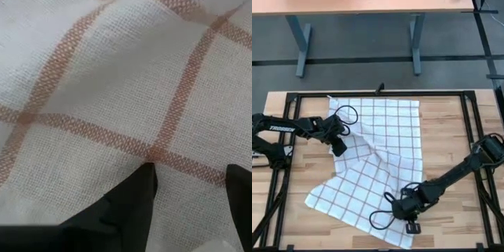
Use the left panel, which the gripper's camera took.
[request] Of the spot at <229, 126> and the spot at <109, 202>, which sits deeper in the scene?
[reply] the spot at <229, 126>
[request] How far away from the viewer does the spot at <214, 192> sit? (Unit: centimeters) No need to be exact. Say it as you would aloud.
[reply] ten centimetres
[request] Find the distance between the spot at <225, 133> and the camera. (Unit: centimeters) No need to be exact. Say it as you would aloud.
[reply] ten centimetres
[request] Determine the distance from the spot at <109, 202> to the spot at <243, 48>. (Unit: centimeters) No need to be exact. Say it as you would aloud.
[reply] eight centimetres
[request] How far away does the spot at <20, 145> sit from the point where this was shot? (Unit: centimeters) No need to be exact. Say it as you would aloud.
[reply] eleven centimetres
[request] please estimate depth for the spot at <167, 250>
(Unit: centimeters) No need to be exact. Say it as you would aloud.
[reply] ten centimetres
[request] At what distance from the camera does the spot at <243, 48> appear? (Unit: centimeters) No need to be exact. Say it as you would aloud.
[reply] ten centimetres
